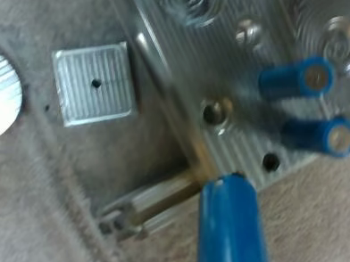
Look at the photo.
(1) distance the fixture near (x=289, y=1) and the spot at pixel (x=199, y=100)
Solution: 7.3 centimeters
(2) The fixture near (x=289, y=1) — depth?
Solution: 29.1 centimeters
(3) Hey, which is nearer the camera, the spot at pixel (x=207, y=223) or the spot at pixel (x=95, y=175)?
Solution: The spot at pixel (x=207, y=223)
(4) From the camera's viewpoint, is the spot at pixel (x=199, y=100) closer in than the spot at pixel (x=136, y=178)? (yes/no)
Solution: Yes
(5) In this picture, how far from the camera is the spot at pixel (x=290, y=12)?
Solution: 29.1 centimeters
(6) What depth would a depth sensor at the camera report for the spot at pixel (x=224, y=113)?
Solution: 28.4 centimeters
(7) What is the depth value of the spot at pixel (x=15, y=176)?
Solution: 31.5 centimeters
